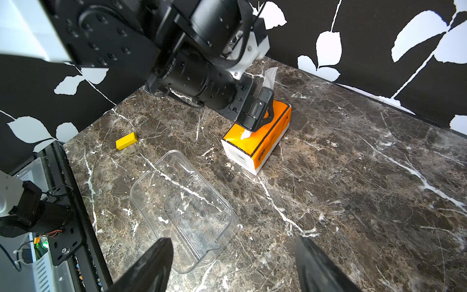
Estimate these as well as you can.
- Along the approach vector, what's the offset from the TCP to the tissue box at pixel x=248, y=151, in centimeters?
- 23.3 cm.
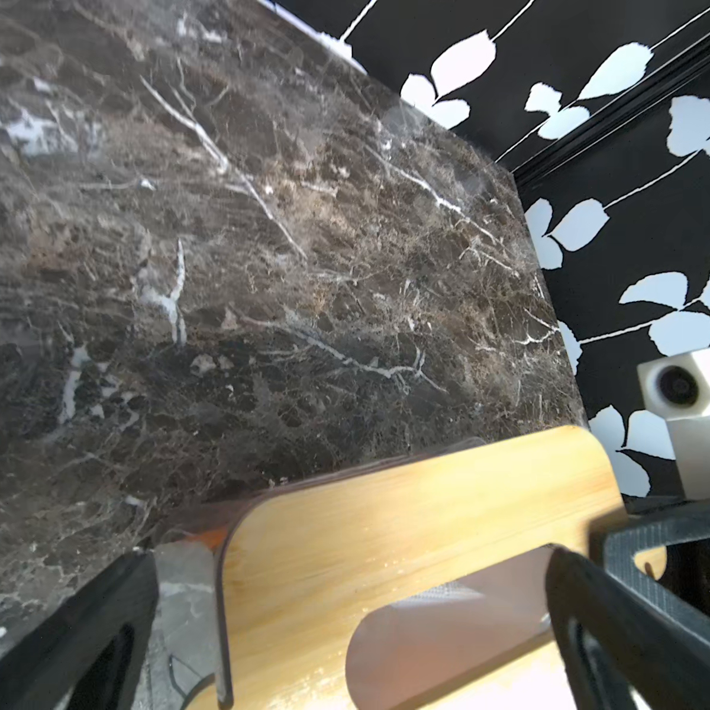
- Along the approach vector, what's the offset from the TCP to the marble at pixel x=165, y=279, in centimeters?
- 18.7 cm.
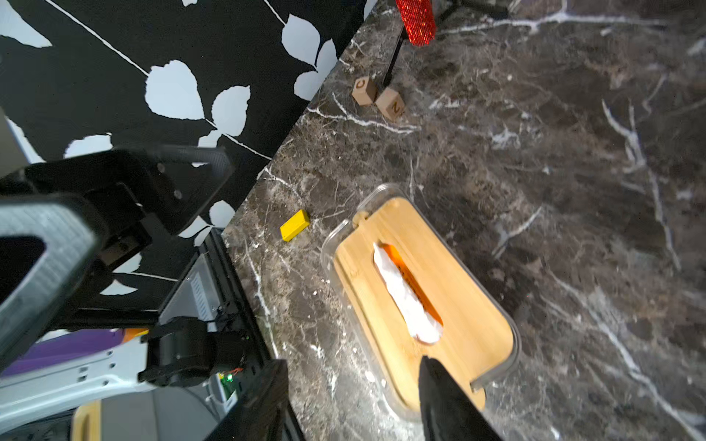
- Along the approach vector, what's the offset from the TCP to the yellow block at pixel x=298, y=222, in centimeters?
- 34.6 cm.
